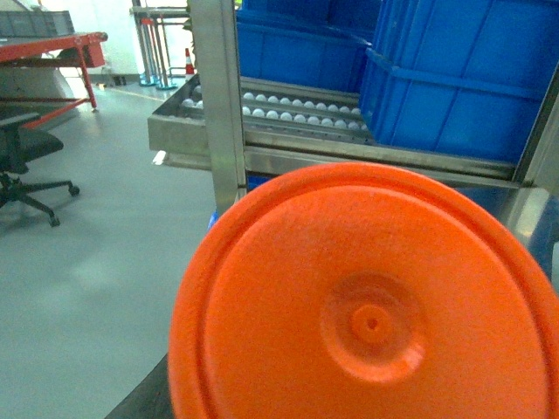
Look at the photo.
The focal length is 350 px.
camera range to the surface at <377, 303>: 3 inches
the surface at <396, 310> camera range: 3 inches
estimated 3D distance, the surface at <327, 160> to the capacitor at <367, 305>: 25 inches
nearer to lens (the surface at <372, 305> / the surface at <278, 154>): the surface at <372, 305>
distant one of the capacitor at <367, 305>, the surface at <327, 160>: the surface at <327, 160>
